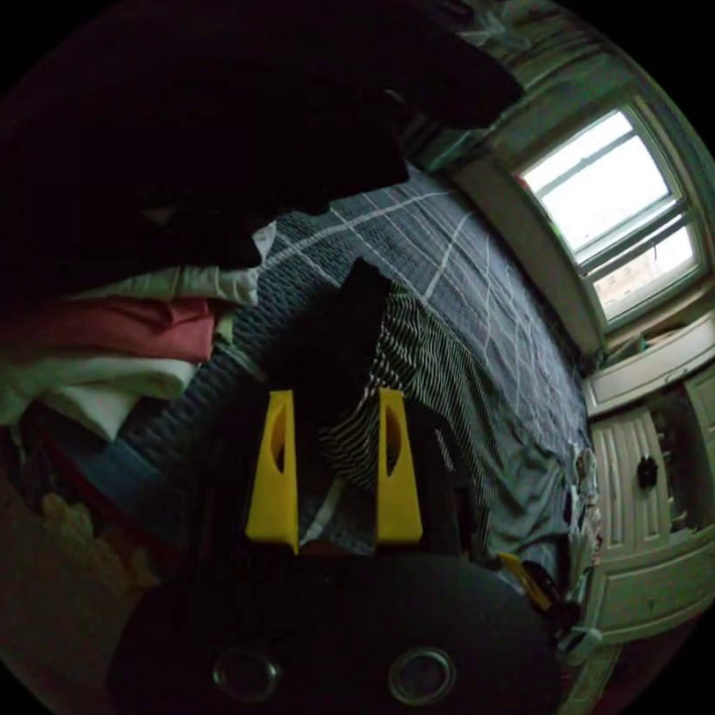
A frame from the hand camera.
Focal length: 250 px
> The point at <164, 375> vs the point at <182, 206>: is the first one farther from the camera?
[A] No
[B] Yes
B
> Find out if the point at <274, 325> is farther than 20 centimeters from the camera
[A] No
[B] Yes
B
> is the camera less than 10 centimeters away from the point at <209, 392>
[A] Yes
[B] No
B
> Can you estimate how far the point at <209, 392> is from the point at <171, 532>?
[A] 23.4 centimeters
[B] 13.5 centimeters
B
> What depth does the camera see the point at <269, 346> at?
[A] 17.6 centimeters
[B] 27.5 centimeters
B
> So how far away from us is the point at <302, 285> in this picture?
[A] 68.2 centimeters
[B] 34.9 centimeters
B
